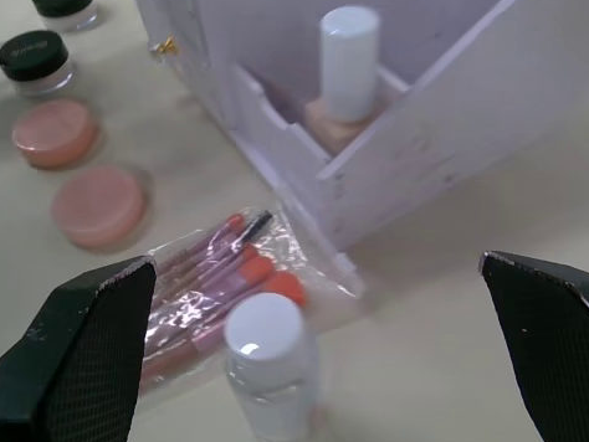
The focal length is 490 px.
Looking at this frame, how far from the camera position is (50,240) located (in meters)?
0.291

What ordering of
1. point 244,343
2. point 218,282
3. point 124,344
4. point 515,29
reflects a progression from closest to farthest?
point 124,344, point 244,343, point 515,29, point 218,282

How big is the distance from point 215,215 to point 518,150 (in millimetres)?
191

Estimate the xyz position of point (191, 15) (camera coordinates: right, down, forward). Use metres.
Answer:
(-0.056, -0.113, 0.267)

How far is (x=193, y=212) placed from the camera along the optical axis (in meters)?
0.296

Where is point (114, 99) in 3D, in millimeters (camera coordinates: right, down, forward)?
(-138, -93, 370)

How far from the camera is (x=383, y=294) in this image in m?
0.252

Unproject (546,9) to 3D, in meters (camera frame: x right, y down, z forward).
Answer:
(0.112, -0.095, 0.221)

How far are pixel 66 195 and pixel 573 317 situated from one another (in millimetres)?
290

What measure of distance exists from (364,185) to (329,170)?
2.8 cm

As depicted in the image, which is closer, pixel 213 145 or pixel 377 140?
pixel 377 140

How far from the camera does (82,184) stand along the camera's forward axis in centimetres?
30.1

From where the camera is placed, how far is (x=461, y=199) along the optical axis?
0.943 feet

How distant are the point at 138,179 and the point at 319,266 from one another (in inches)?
5.41

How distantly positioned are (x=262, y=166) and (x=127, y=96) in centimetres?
14.4

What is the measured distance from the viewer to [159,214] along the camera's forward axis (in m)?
0.298

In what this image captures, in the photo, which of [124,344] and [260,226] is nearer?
[124,344]

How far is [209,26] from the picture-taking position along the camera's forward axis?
0.859 feet

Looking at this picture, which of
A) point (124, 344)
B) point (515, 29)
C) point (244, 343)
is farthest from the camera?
point (515, 29)

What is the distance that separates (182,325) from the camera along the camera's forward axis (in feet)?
0.808

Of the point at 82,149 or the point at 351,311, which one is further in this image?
the point at 82,149

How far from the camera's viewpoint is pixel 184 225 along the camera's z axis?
29.1cm

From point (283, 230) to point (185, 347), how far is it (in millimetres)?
86
